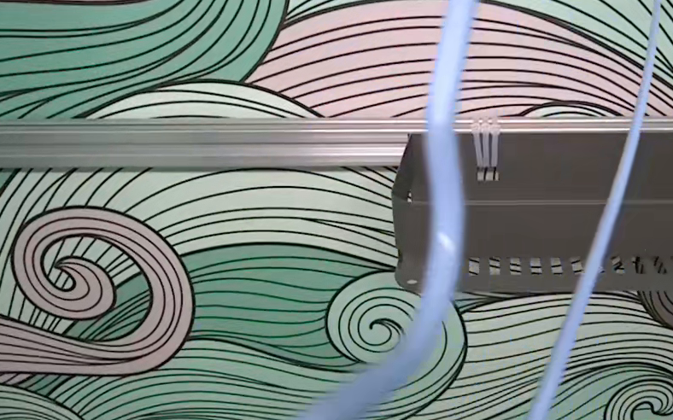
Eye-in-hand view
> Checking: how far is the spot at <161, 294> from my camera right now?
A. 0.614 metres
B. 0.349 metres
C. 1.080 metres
A.
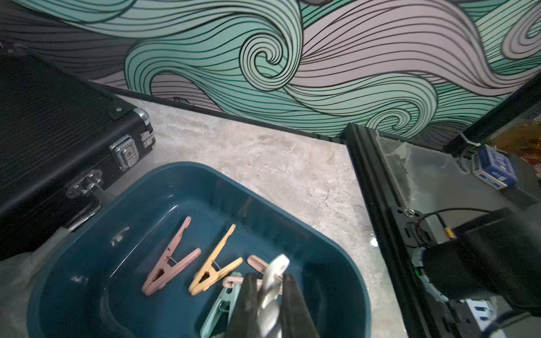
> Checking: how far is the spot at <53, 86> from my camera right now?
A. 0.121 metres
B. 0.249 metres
B.
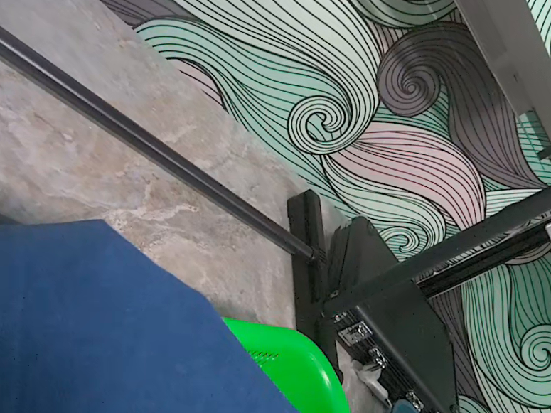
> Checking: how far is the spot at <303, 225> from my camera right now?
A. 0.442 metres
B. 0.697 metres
B.
